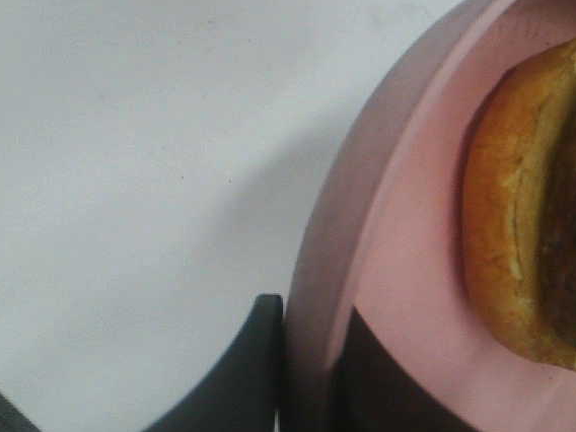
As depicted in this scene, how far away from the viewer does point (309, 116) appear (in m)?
0.317

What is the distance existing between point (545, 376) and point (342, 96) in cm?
20.9

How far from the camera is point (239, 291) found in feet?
0.983

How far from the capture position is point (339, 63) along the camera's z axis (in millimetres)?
326

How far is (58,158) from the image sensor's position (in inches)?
9.57

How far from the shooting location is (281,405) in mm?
99

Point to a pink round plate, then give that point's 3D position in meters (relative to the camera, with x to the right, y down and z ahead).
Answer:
(398, 227), at (0.030, 0.003, 0.139)

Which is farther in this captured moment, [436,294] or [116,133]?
[116,133]

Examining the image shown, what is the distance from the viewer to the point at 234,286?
0.298m

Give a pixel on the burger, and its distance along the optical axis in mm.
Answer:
(541, 208), 130 mm

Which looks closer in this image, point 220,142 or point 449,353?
point 449,353

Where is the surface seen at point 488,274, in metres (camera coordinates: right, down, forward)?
(0.055, 0.016, 0.141)

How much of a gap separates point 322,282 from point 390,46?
0.970 feet

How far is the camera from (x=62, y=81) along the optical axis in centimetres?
24.1

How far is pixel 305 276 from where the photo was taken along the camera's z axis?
0.320 ft

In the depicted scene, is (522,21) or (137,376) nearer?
(522,21)

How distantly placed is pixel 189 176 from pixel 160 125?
0.103 ft

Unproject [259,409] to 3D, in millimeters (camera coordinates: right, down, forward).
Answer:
(-4, 28, 74)

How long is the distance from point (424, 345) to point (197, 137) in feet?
0.580
